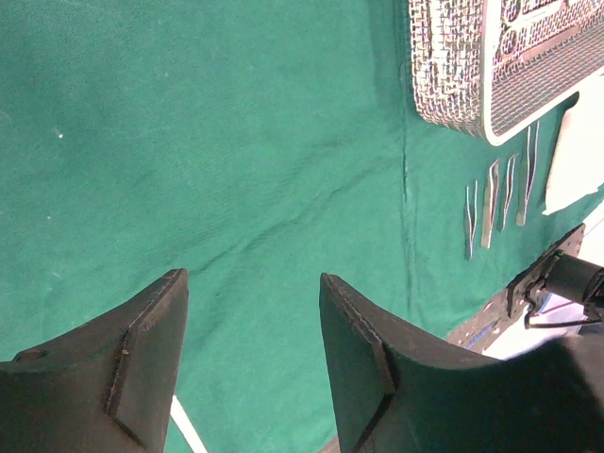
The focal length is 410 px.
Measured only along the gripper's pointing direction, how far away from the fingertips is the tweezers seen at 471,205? roughly 22.0cm
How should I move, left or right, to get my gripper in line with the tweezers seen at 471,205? right
